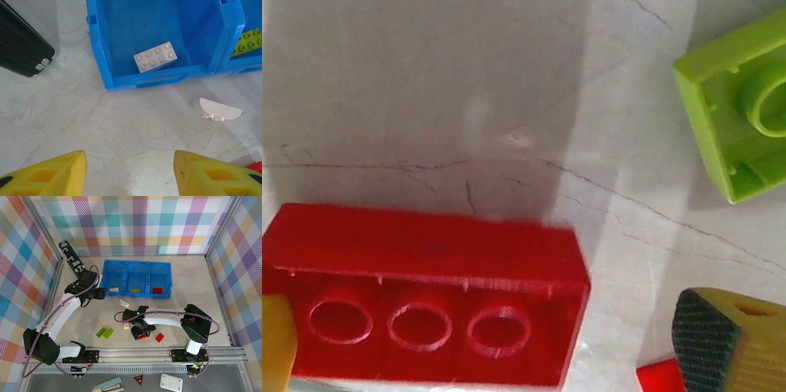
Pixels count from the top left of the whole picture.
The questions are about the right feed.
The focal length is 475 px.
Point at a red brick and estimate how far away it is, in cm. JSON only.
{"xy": [421, 296], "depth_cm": 9.1}
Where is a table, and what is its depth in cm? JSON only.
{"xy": [399, 29], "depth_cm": 8.9}
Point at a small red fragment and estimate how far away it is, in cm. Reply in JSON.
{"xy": [662, 390], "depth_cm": 13.6}
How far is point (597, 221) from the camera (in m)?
0.114
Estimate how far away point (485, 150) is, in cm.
10.3
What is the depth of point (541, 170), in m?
0.106
